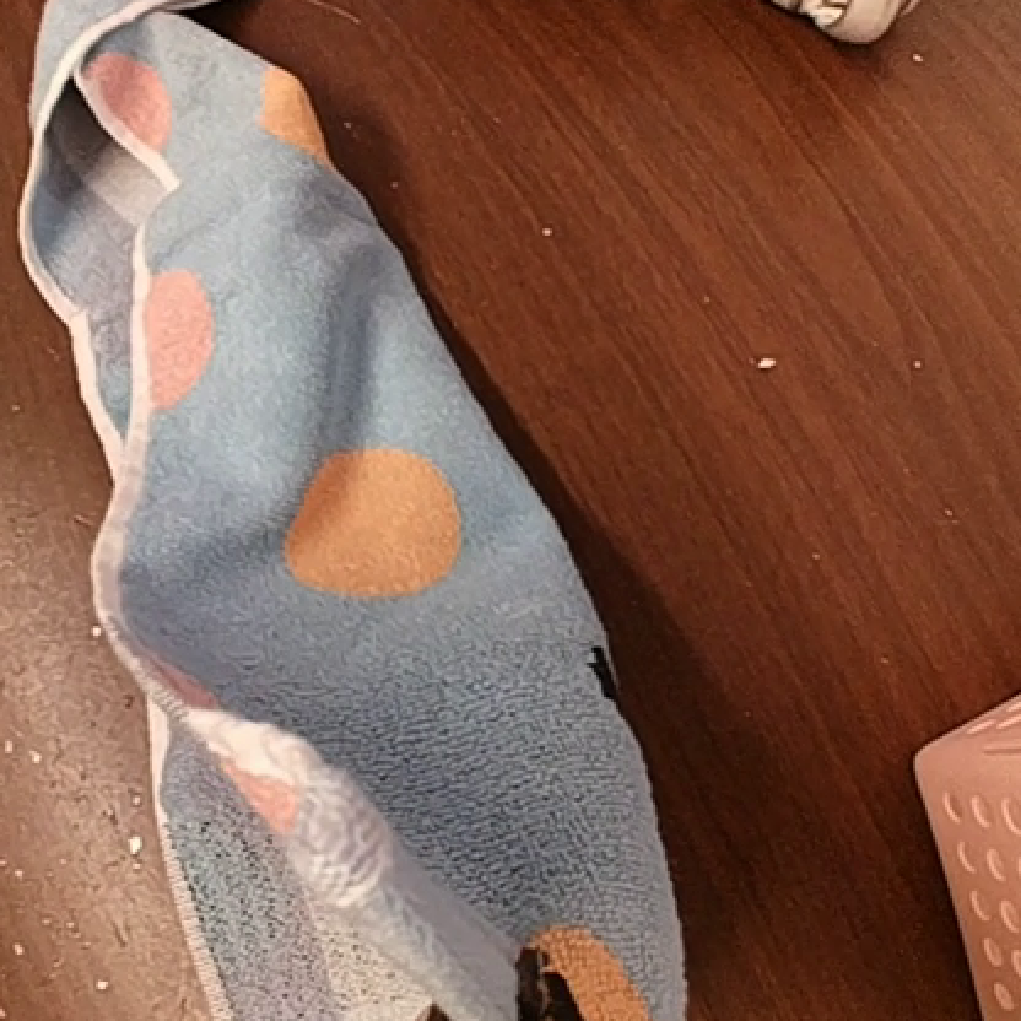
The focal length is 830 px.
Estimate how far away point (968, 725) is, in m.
0.202
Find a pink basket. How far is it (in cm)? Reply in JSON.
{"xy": [1002, 781], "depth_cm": 15.9}
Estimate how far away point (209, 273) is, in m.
0.207
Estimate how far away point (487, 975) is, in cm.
8.4
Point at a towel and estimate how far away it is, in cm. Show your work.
Position in the image: (347, 614)
Edge pixels: (104, 625), (543, 507)
Size in pixels = sqrt((543 - 104)^2 + (625 - 507)^2) = 455 px
True size ≈ 10.7 cm
Distance from the camera = focal length * true size / size in pixels = 830 * 10.7 / 455 = 19.5 cm
